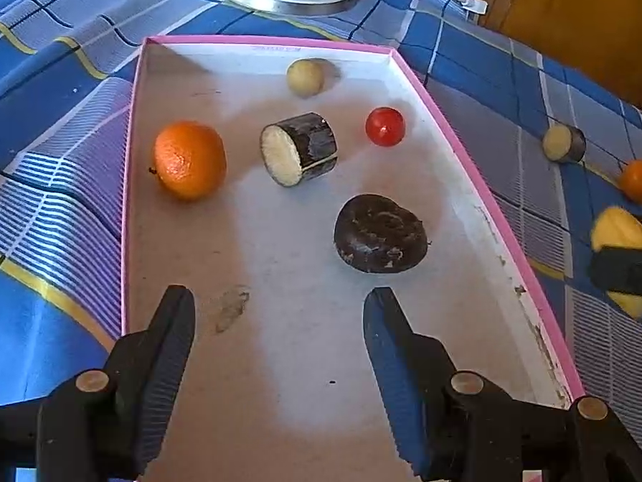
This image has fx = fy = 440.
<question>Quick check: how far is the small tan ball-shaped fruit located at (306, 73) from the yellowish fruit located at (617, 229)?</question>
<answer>21.5 centimetres</answer>
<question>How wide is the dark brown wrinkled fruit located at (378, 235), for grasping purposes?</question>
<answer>4.5 centimetres</answer>
